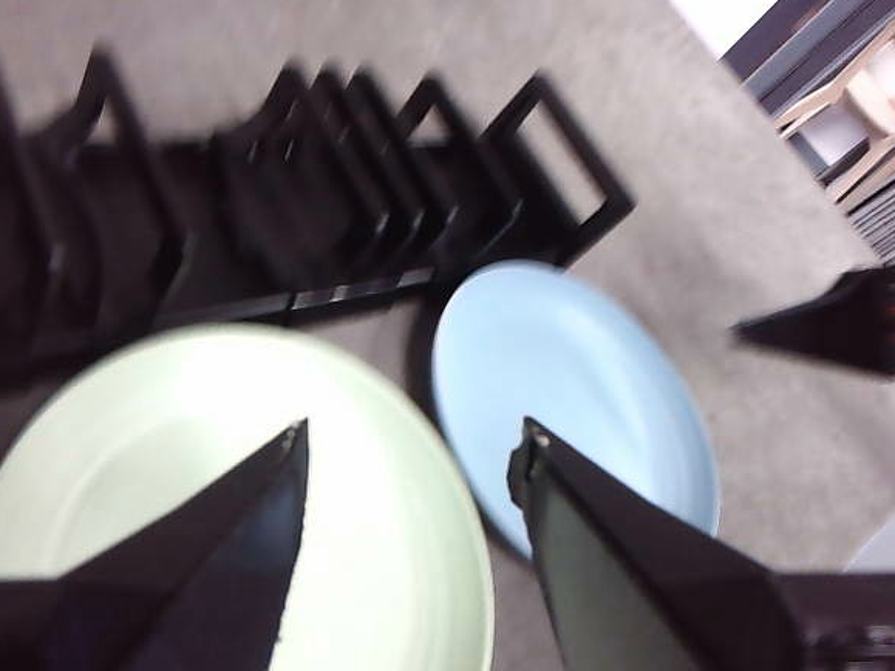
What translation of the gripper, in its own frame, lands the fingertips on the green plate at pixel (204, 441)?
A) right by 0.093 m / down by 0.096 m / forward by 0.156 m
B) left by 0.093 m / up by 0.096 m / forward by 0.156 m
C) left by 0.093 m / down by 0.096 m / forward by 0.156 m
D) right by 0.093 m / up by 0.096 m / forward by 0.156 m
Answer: C) left by 0.093 m / down by 0.096 m / forward by 0.156 m
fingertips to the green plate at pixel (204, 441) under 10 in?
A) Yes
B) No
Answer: A) Yes
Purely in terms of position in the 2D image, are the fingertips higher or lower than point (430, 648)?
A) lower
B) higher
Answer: B) higher
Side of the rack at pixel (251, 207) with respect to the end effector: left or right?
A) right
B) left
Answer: B) left
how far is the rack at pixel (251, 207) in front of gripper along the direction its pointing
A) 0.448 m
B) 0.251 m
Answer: B) 0.251 m
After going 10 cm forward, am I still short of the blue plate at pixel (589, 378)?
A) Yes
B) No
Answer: A) Yes
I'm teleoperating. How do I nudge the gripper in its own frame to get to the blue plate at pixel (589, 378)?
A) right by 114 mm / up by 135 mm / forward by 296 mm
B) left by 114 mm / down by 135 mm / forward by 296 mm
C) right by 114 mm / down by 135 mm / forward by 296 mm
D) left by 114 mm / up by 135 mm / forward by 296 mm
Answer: C) right by 114 mm / down by 135 mm / forward by 296 mm
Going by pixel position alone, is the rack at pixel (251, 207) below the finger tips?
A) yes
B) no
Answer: B) no
